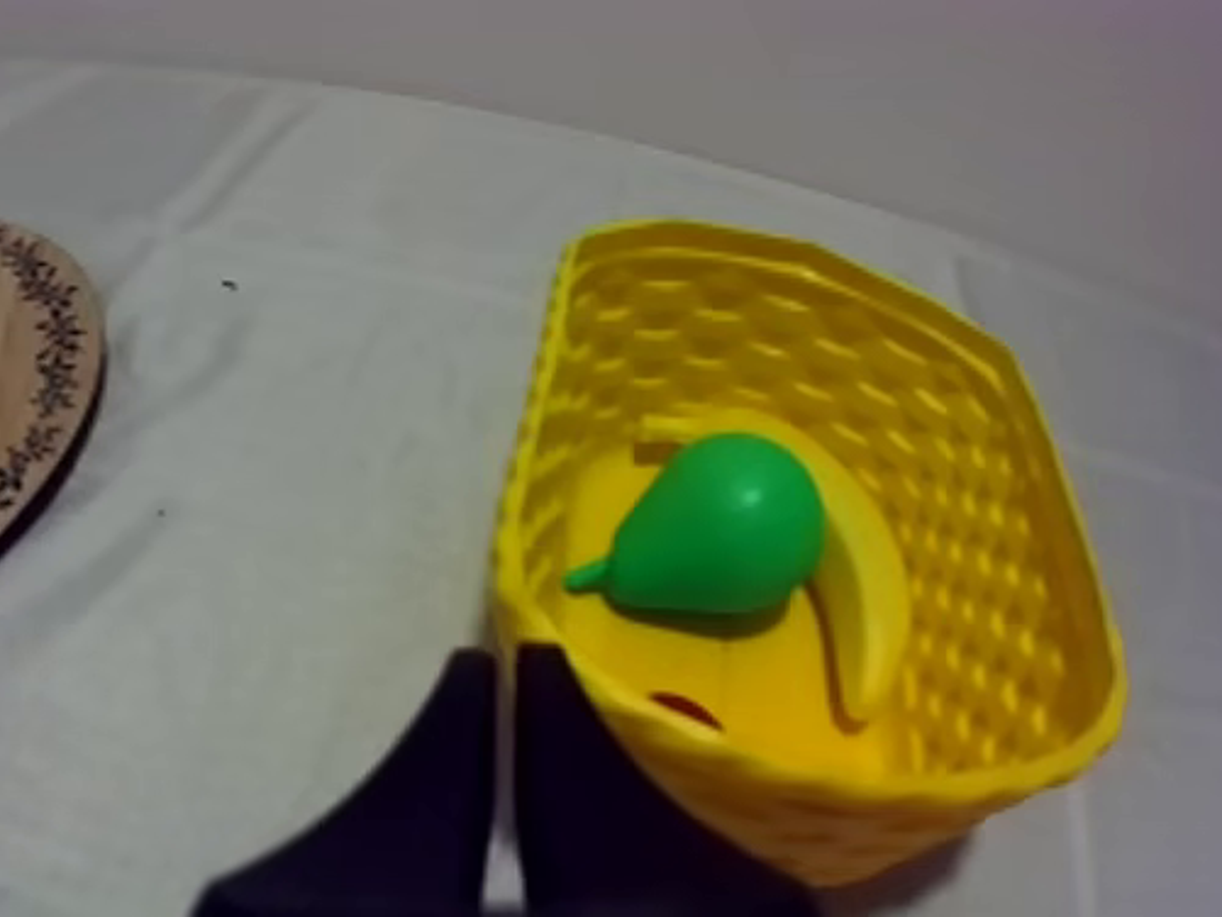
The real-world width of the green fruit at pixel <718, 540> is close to 0.073 m.
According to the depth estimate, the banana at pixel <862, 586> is 0.329 m from the camera.
